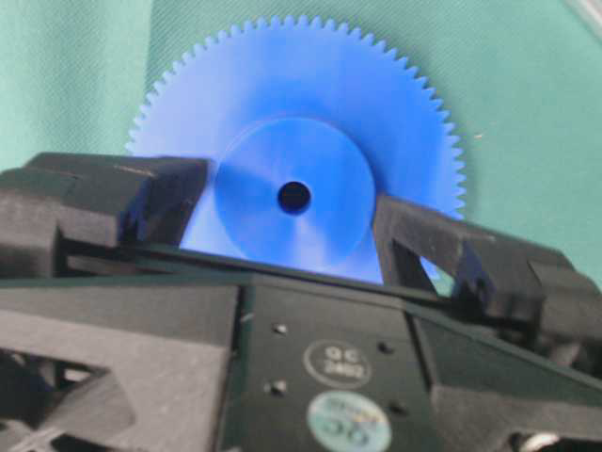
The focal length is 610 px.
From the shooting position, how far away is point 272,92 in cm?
19.4

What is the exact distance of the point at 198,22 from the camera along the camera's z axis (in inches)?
7.76

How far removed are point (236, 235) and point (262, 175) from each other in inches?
0.87

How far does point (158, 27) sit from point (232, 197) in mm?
60

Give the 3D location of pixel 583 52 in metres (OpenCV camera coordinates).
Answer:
(0.094, -0.060, 0.200)

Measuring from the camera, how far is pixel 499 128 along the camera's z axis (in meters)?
0.207

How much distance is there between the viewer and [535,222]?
0.216 metres

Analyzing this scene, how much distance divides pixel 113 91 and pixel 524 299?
147mm

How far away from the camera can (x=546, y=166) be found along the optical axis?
210mm

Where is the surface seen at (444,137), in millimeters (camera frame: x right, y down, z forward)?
(48, -32, 201)

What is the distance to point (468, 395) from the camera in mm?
94

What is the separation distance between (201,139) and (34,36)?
0.210 feet

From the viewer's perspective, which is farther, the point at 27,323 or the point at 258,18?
the point at 258,18

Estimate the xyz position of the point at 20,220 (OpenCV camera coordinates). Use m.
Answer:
(-0.052, -0.003, 0.116)

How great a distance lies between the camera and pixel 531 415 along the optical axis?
95mm

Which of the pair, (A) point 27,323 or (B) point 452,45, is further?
(B) point 452,45

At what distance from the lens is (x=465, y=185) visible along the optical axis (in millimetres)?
212

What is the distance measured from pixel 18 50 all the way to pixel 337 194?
0.114 m

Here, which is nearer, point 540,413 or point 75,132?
point 540,413

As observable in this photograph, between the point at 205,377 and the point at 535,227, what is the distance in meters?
0.161

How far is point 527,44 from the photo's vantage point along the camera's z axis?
0.199m
